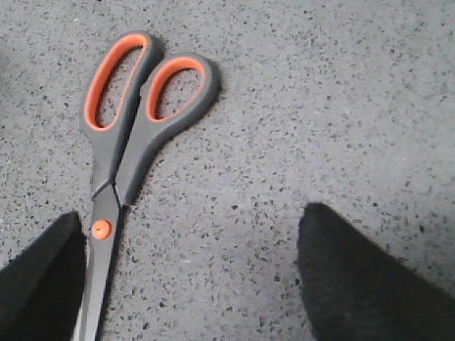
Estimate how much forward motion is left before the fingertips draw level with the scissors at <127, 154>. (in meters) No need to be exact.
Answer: 0.14 m forward.
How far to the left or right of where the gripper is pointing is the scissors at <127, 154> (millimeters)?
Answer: 35 mm to the left, roughly.
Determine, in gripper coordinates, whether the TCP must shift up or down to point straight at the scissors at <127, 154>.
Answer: It's down.
